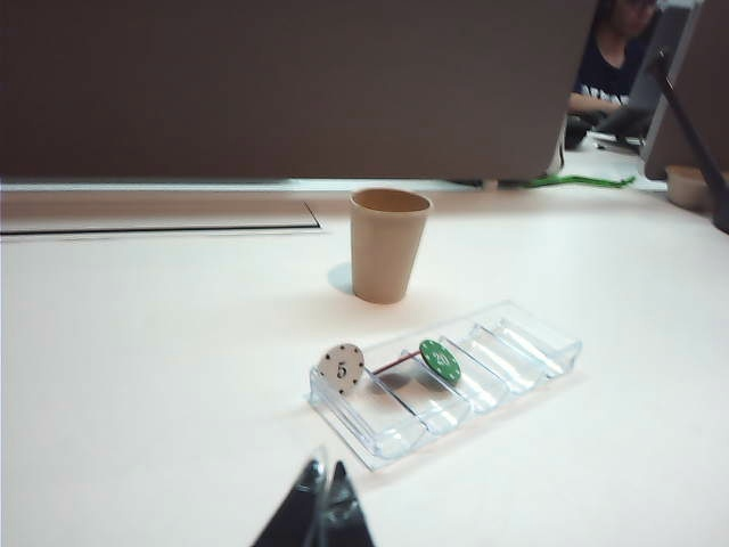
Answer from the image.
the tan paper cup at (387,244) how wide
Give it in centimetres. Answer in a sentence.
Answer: The tan paper cup at (387,244) measures 6.0 cm across.
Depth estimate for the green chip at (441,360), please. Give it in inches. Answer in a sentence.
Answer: The camera sees the green chip at (441,360) at a depth of 14.9 in.
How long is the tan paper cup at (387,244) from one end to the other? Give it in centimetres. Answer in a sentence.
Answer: The longest visible dimension of the tan paper cup at (387,244) is 10.9 cm.
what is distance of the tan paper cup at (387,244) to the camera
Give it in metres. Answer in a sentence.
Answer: Relative to the camera, the tan paper cup at (387,244) sits at a depth of 0.442 m.
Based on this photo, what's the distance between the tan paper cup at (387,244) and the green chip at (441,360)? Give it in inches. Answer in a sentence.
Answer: The segment joining the tan paper cup at (387,244) and the green chip at (441,360) has a length of 4.6 in.
